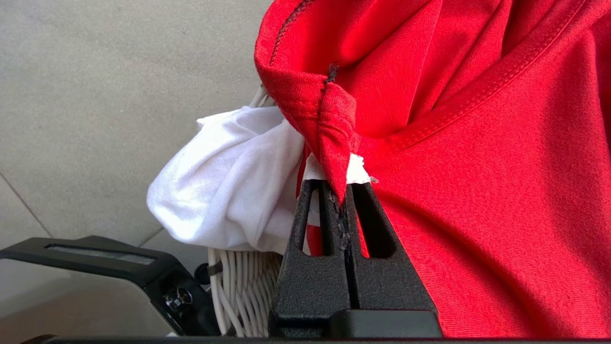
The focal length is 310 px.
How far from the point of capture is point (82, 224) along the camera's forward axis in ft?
1.790

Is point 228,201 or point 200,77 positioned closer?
point 228,201

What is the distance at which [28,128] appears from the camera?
53.9 cm

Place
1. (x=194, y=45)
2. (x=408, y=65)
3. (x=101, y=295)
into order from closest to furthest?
(x=408, y=65) → (x=101, y=295) → (x=194, y=45)

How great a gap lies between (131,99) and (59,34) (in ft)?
0.551

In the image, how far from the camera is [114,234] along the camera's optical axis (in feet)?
1.783

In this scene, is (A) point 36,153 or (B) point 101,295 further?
(A) point 36,153

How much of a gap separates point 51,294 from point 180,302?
0.113 metres

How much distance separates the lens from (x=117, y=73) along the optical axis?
0.525 m

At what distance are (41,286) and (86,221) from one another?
29.8cm

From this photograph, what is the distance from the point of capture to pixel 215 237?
0.565 ft

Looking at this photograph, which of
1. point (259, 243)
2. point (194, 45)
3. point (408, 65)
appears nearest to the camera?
point (408, 65)

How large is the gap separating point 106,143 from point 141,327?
14.89 inches

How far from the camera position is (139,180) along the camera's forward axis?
1.758ft

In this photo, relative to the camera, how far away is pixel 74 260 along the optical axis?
0.975 ft

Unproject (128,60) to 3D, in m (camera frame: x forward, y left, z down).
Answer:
(0.523, 0.303, -0.192)

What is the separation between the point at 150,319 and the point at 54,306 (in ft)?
0.303

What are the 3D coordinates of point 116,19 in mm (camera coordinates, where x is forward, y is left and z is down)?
(520, 321, -261)

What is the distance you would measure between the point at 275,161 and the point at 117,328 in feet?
0.796

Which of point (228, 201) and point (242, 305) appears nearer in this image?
point (228, 201)

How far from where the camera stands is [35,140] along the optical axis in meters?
0.540

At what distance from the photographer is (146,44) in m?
0.519

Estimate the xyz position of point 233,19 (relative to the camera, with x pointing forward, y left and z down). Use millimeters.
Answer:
(507, 119, -253)
